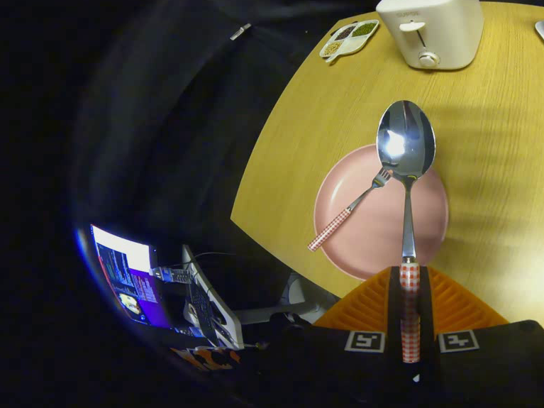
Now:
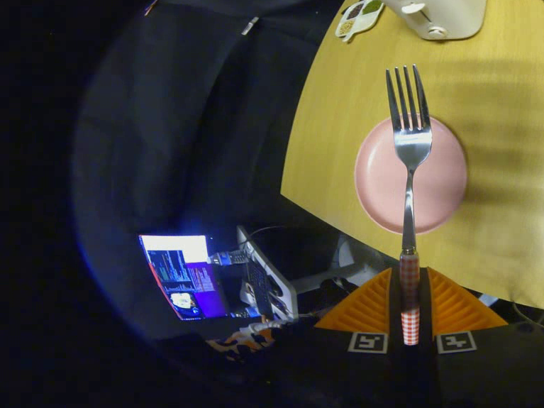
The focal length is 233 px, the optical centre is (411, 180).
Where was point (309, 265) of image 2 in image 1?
[255, 298]
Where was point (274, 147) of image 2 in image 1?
[232, 167]
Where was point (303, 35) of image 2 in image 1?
[286, 53]
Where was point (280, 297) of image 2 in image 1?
[223, 325]
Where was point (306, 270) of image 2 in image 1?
[252, 303]
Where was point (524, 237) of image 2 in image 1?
[510, 283]
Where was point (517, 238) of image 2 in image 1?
[501, 284]
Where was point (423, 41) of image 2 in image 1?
[410, 70]
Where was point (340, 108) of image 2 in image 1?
[308, 131]
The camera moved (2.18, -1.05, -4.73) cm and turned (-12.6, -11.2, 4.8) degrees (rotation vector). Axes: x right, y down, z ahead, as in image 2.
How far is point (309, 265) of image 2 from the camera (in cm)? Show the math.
In image 1: (255, 298)
Lens distortion: too large to triangulate
Estimated depth ≈ 123.1 cm
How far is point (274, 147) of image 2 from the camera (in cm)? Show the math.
In image 1: (232, 167)
Lens distortion: too large to triangulate
Estimated depth ≈ 88.2 cm
